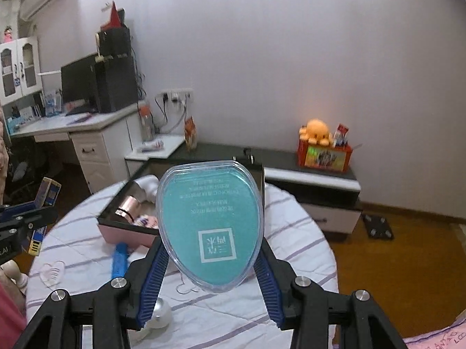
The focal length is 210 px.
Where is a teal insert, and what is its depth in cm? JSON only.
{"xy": [210, 207], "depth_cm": 9.6}
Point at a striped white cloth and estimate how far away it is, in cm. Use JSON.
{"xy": [221, 348], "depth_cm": 20.4}
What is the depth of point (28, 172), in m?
1.387
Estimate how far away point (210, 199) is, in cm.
9.8
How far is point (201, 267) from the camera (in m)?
0.087
